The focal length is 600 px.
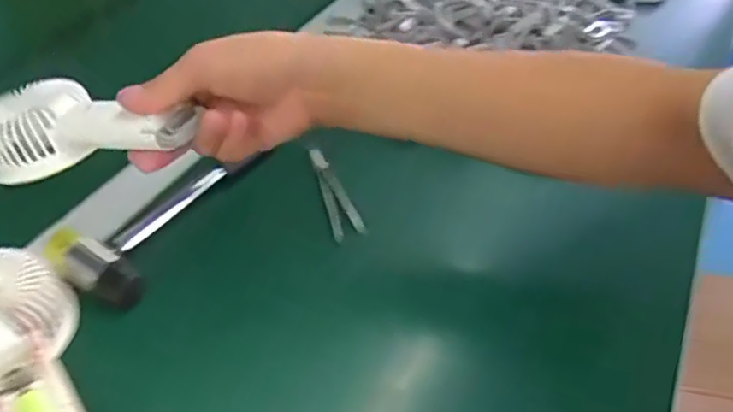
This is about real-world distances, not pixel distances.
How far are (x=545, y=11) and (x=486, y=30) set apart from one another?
0.291 feet

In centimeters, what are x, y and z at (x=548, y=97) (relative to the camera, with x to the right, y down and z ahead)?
(10.8, -6.5, 36.4)

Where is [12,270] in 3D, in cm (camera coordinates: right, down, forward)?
(-21.9, 4.0, 36.0)

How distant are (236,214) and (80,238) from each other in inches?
5.01

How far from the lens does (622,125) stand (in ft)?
1.206

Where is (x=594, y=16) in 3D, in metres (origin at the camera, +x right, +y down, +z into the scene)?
(0.274, -0.229, 0.737)

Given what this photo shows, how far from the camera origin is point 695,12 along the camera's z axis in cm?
103.7

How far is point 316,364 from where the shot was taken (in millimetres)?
538

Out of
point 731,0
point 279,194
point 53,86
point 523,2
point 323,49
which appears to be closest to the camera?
point 323,49

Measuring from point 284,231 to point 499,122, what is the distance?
205 mm

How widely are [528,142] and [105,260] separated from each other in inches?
11.34

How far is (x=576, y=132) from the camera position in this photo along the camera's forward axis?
14.74 inches

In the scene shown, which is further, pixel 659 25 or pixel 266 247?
pixel 659 25

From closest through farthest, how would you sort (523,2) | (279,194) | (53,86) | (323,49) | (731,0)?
(323,49)
(53,86)
(279,194)
(523,2)
(731,0)

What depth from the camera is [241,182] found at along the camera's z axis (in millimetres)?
487

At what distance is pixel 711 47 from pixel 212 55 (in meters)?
1.086

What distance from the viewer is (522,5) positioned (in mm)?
701

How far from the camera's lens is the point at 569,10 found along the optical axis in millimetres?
736

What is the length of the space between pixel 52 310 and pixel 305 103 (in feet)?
0.671

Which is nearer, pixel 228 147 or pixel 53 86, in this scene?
pixel 228 147

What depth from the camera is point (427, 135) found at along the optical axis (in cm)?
38.9

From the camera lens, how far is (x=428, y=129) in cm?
38.4

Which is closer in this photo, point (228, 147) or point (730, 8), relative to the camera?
point (228, 147)
